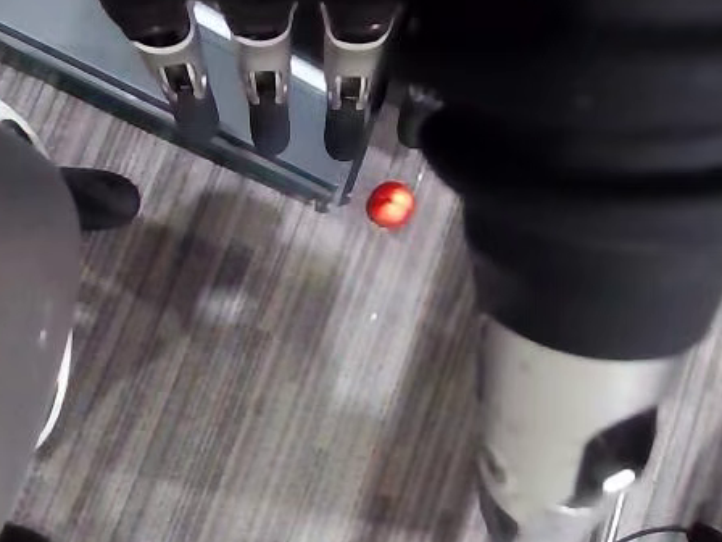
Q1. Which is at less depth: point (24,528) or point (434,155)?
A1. Point (434,155).

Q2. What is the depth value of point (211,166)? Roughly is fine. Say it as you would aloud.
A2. Fifty-eight centimetres.

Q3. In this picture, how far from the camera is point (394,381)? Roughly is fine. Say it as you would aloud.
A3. Sixty-eight centimetres.

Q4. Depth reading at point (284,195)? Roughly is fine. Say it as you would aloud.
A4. Sixty-one centimetres.

